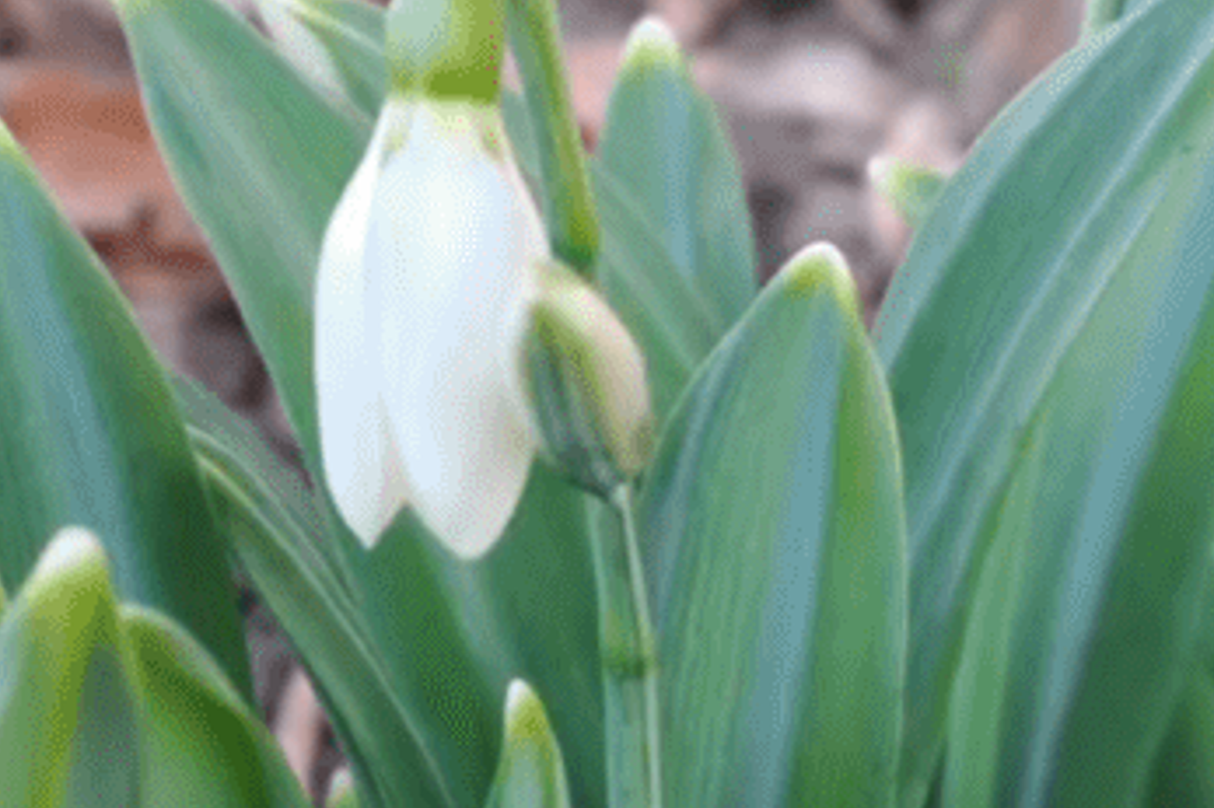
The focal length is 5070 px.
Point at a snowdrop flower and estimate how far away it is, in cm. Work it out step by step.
Position in the image: (428, 323)
Endpoints: (435, 96), (435, 536)
Size in pixels = 536 - 96 = 440 px
Physical size: about 2.1 cm
Distance = focal length * physical size / size in pixels = 5070 * 2.1 / 440 = 24.2 cm
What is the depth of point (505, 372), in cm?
23.9
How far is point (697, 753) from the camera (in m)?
0.288
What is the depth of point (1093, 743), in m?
0.312
